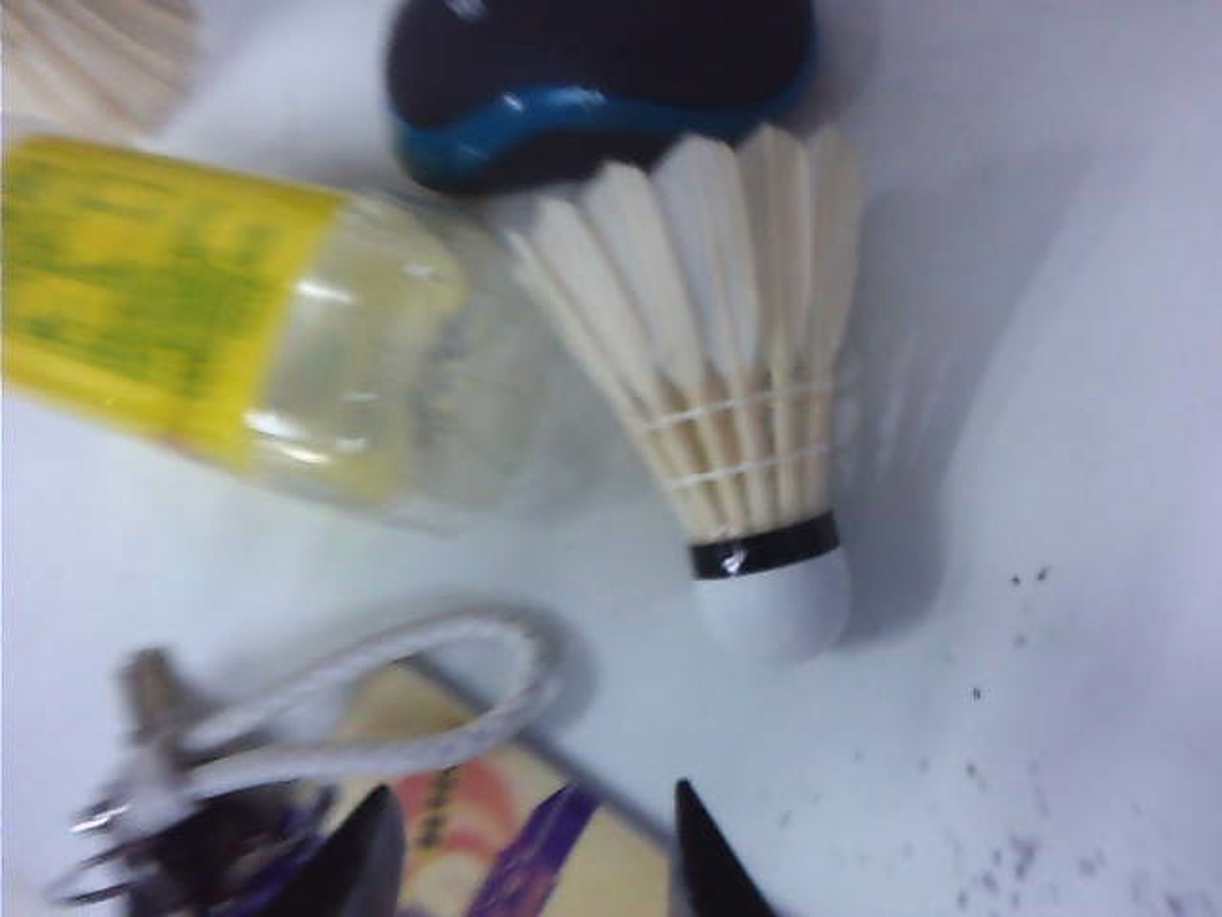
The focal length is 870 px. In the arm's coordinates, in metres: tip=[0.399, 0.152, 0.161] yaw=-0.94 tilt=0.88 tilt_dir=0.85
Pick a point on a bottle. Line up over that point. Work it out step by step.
Bottle: pixel (340, 348)
Going straight down, the gripper lands at: (677, 768)
Gap right in the picture ≈ -0.047 m
Gap up in the picture ≈ 0.066 m
Picture right, in the arm's axes = (cos(yaw), sin(yaw)) = (cos(-0.94), sin(-0.94)) = (0.590, -0.808)
Picture up, in the arm's axes = (-sin(yaw), cos(yaw)) = (0.808, 0.590)
Move = gap right * picture right + gap up * picture up = -0.047 * (0.590, -0.808) + 0.066 * (0.808, 0.590) = (0.026, 0.077) m
Target = tip + move = (0.399, 0.152) + (0.026, 0.077) = (0.425, 0.229) m
Length of the move = sqrt(0.026^2 + 0.077^2) = 0.081 m
Lined up to begin with (within 0.02 m)? 0.081 >= 0.02, so no
